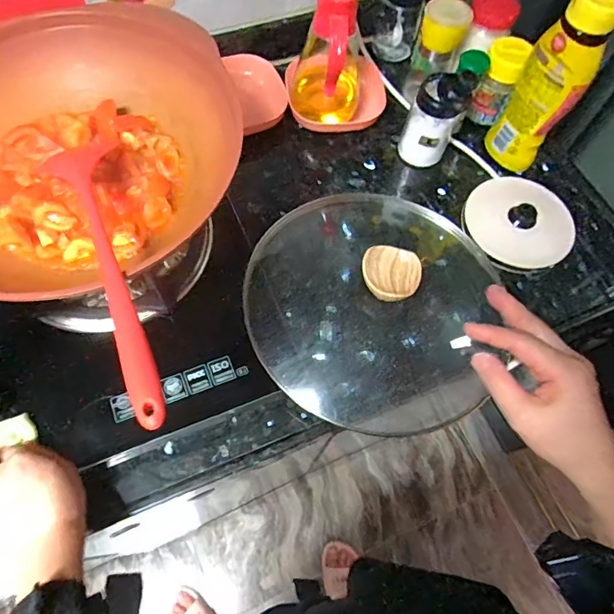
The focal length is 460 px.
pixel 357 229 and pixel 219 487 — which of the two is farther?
pixel 219 487

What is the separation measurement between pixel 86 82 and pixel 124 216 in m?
0.174

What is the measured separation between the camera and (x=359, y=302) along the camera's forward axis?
1.904ft

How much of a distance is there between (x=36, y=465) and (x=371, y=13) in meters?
0.754

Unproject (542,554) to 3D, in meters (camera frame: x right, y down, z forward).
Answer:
(0.175, 0.185, 0.339)

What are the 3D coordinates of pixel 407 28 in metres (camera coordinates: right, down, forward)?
(0.152, -0.425, 0.731)

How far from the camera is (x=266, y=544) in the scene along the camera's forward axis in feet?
3.725

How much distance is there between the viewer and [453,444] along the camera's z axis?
4.035 ft

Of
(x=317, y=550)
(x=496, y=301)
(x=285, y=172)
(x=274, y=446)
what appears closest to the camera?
(x=496, y=301)

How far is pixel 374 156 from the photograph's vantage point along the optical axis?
2.211ft

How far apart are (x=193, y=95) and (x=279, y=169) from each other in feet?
0.609

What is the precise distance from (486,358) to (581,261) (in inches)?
14.26

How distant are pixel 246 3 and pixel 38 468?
634mm

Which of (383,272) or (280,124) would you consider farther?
(280,124)

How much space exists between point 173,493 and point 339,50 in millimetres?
534

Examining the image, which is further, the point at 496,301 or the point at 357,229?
the point at 357,229

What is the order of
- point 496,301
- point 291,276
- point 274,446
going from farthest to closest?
point 291,276, point 274,446, point 496,301

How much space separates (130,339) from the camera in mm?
324

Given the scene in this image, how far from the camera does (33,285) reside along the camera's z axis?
0.418 metres

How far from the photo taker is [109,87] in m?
0.522

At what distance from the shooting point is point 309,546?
1.149m

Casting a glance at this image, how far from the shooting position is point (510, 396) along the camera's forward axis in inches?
13.12

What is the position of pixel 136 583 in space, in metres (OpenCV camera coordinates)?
(-0.141, 0.229, 0.362)
